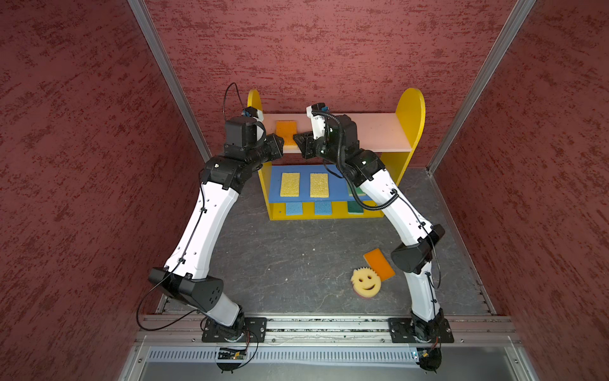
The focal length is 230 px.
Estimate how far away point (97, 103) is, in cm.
60.2
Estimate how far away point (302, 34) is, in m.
0.781
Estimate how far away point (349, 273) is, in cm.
87.5
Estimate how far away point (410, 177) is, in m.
1.207
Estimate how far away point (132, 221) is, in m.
0.720
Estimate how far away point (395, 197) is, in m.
0.489
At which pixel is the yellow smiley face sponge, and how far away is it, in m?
(365, 282), 0.826 m
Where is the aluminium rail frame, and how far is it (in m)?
(484, 348), 0.767 m
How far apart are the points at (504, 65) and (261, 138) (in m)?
0.911
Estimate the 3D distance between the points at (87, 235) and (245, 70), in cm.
71.5
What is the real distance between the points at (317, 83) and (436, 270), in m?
0.871
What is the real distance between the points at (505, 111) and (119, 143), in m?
1.257
